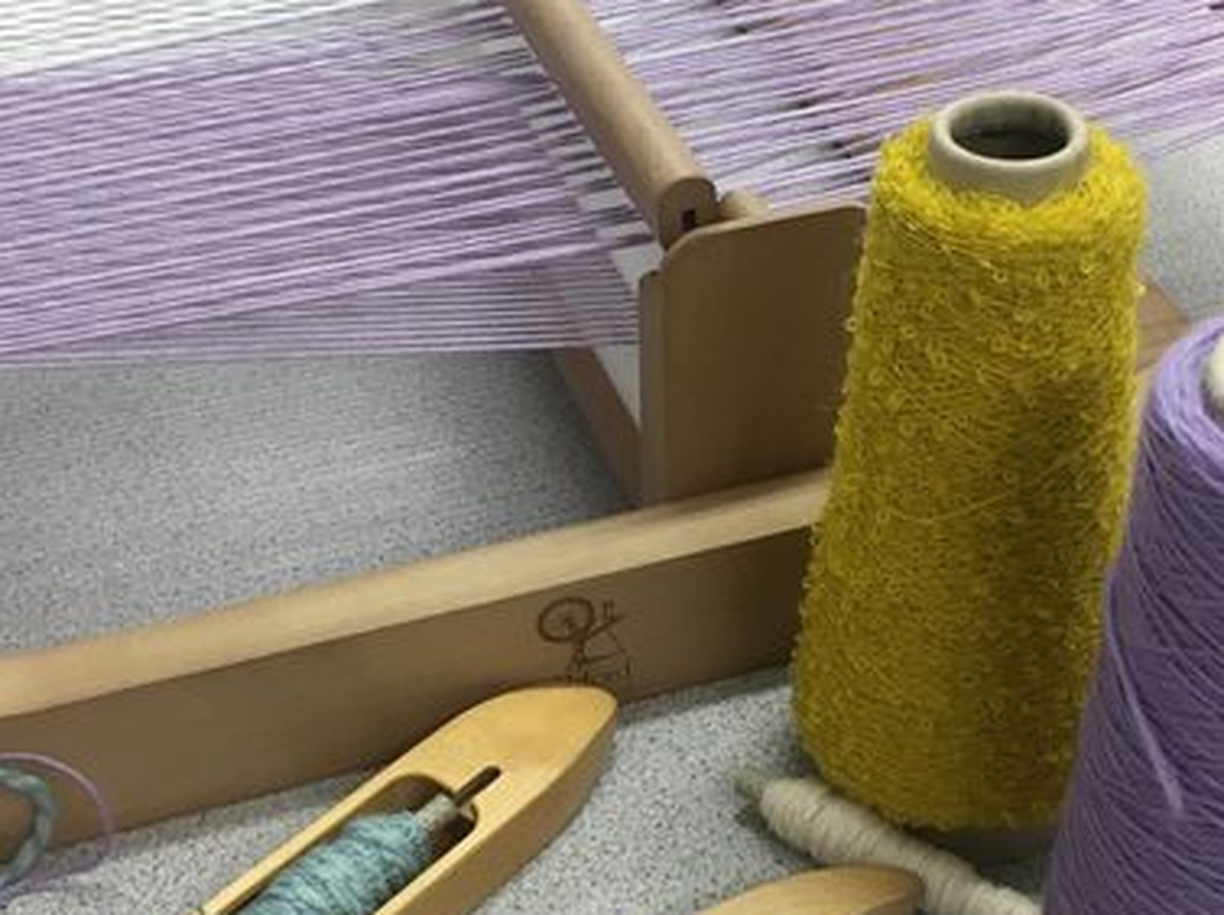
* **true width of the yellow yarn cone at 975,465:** 7.3 centimetres
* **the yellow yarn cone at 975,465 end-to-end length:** 18.5 centimetres
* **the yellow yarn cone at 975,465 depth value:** 75.1 centimetres
